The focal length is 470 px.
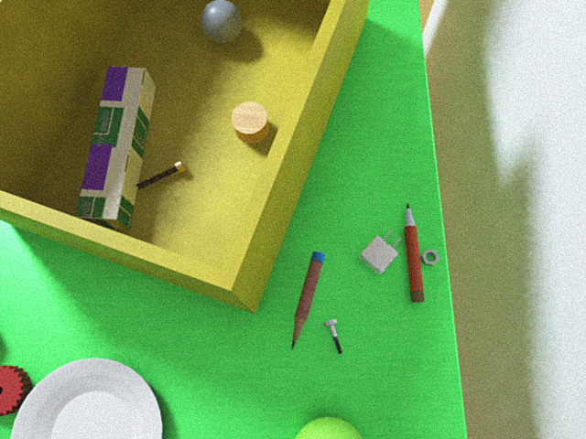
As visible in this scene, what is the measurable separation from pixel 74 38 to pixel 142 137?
0.127 meters

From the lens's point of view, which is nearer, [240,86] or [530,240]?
[240,86]

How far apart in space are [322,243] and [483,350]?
448mm

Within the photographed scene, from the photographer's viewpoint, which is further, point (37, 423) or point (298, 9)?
point (298, 9)

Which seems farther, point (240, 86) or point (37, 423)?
point (240, 86)

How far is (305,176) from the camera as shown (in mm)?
526

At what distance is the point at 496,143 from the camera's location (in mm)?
727

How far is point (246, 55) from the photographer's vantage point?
1.925ft

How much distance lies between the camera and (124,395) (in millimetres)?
468

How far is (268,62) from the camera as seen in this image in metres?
0.583

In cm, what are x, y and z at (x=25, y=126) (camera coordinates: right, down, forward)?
(-28.0, -9.7, 49.0)

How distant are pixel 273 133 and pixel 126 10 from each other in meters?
0.252

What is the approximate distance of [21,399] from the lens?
46.4cm

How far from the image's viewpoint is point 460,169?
2.940 ft

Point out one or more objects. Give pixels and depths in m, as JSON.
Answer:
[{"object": "marker", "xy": [307, 294], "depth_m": 0.487}, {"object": "charger", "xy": [378, 254], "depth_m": 0.494}, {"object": "box", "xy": [117, 148], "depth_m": 0.509}]

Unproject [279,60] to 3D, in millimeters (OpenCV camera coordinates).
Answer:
(-17, -198, 583)

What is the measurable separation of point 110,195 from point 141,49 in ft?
0.703

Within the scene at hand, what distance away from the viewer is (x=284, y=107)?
56.4 cm
